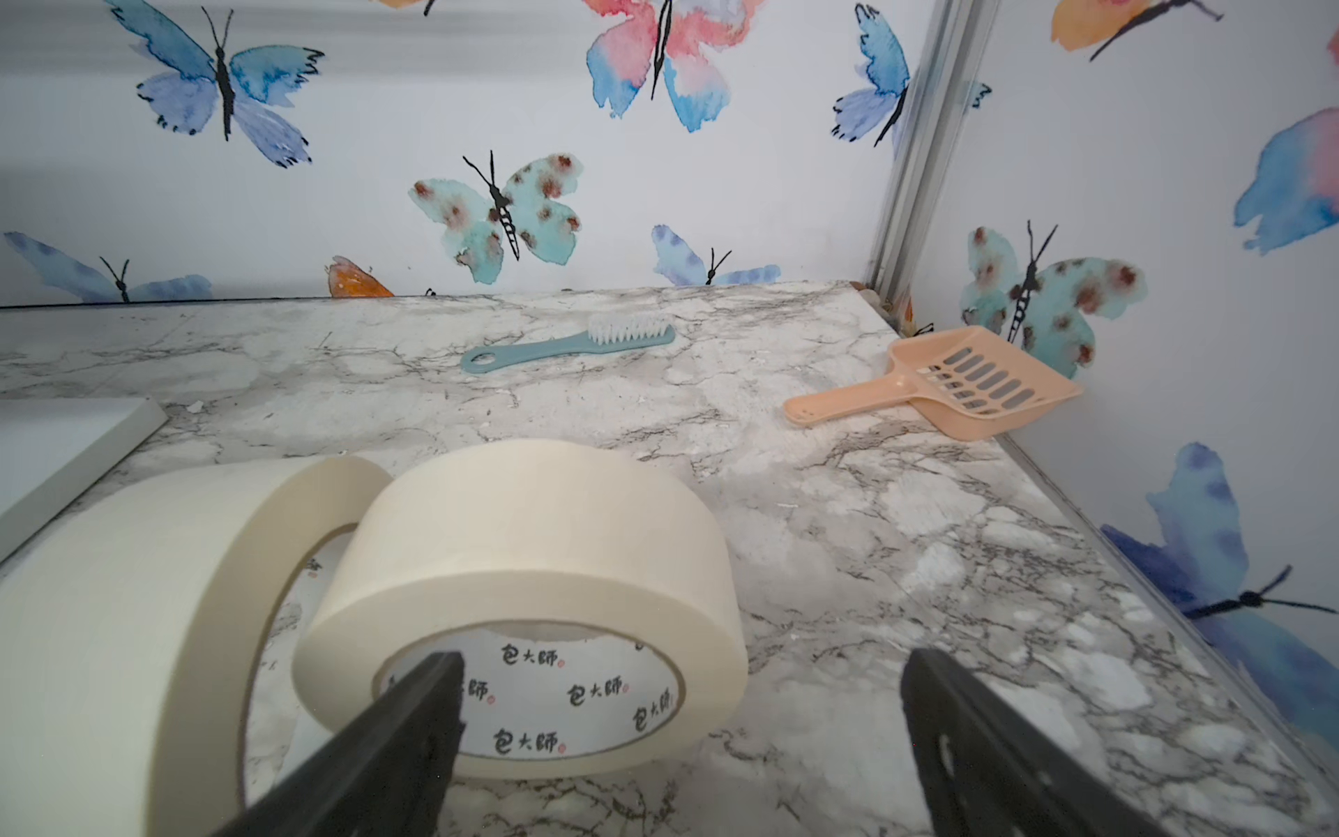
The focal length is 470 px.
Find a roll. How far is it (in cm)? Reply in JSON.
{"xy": [537, 556], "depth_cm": 8.9}
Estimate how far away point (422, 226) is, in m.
0.43
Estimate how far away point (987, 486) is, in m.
0.27
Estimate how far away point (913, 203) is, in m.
0.44
